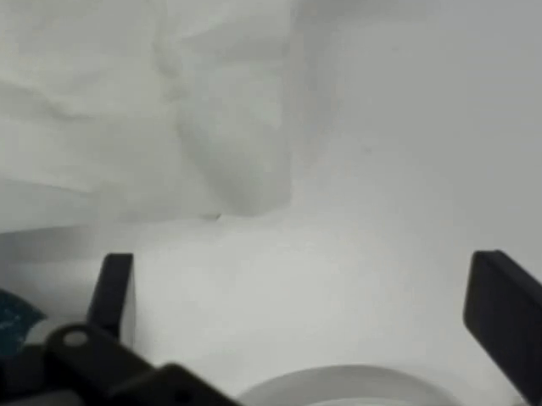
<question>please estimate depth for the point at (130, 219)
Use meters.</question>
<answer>around 0.235 m</answer>
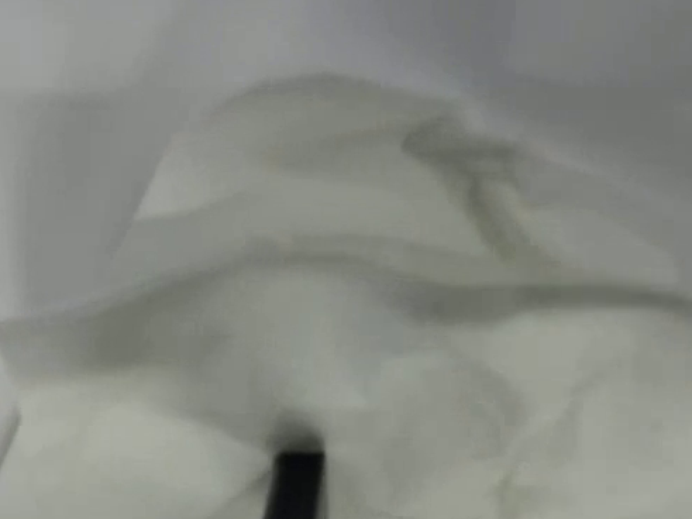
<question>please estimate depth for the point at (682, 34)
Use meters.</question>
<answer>around 0.145 m</answer>
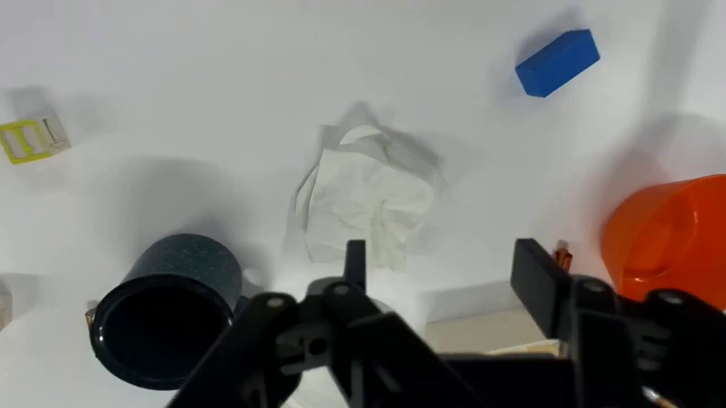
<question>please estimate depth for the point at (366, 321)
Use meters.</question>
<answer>around 0.100 m</answer>
